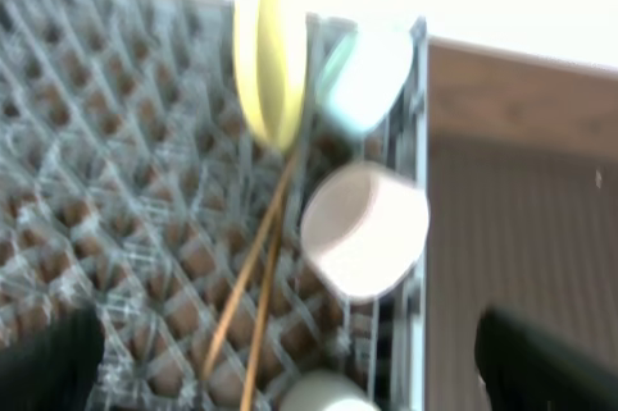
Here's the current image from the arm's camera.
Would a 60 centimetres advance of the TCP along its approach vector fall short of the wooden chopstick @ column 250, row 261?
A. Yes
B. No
B. No
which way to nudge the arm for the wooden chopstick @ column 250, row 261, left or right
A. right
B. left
B. left
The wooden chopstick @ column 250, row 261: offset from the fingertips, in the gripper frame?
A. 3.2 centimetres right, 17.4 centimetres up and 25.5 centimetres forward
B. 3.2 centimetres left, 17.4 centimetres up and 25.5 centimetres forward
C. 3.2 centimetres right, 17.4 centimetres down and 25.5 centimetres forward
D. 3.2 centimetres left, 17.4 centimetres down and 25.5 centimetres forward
D. 3.2 centimetres left, 17.4 centimetres down and 25.5 centimetres forward
